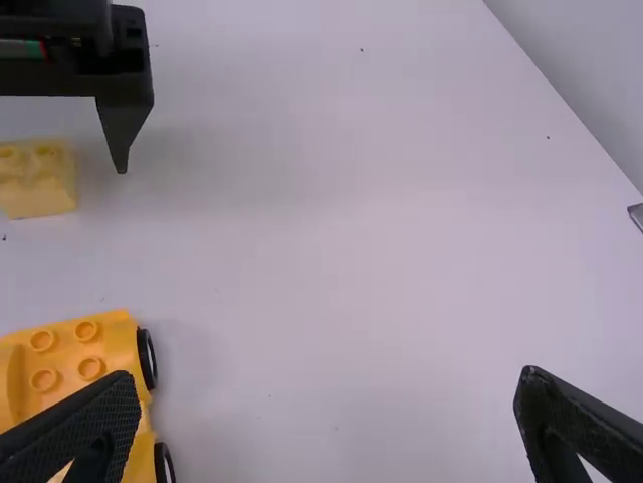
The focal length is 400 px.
Operator: If I poke the car on its right side, will it slide toward the centre of the photo?
Robot: no
Operator: Looking through the wrist camera, on which side of the gripper would you not find the car: left or right?
Robot: right
Operator: If only the right half of the picture were blacked out, would the pale yellow block located at column 36, row 166 be mostly blacked out too?
Robot: no
